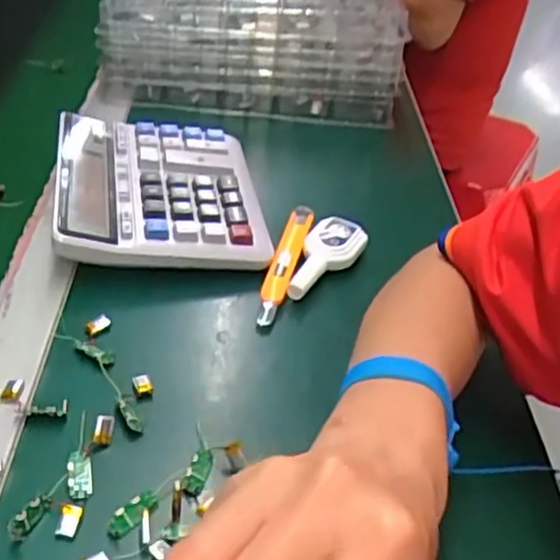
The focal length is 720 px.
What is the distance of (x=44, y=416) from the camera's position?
0.395 metres

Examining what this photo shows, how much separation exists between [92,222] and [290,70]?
292 mm

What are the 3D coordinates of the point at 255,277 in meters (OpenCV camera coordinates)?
(-0.018, -0.002, 0.513)

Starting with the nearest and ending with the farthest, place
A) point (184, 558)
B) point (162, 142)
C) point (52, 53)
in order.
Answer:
point (184, 558)
point (162, 142)
point (52, 53)

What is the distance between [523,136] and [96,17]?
0.825 m

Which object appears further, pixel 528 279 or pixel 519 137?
pixel 519 137

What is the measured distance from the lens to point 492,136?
118.3 centimetres

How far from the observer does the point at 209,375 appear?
448mm

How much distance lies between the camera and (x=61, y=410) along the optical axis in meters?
0.396

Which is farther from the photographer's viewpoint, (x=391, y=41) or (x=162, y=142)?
(x=391, y=41)

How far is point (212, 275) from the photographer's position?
20.00 inches

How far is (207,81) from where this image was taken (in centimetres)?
70.7

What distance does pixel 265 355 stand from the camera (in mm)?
467

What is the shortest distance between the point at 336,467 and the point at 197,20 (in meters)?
0.571

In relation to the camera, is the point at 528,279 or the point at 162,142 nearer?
the point at 528,279

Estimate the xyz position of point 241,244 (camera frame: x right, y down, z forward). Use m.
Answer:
(-0.028, -0.025, 0.508)

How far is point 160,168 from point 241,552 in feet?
1.381

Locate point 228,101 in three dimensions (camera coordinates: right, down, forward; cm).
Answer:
(-5.3, -17.9, 72.5)

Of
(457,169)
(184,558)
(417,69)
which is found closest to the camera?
(184,558)

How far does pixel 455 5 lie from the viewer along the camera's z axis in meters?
0.924

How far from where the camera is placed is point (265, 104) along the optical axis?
0.723 m

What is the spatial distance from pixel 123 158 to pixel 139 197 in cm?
5.8

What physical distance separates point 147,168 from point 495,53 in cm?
68.7
